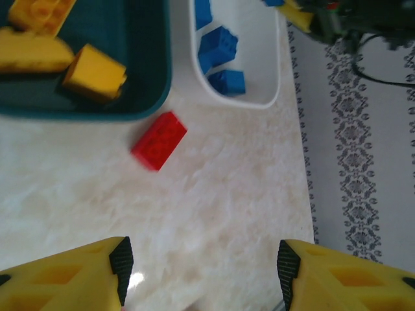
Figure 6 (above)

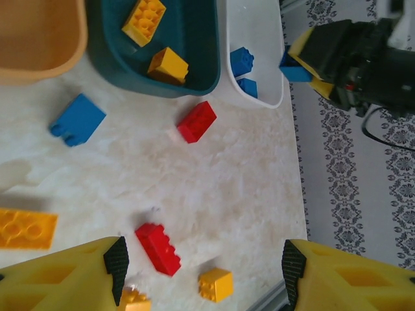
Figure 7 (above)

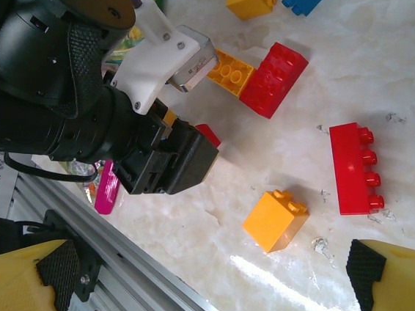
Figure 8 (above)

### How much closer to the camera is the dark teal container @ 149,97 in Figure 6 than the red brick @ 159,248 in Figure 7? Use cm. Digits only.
5.3

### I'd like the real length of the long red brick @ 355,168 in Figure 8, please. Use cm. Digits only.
6.3

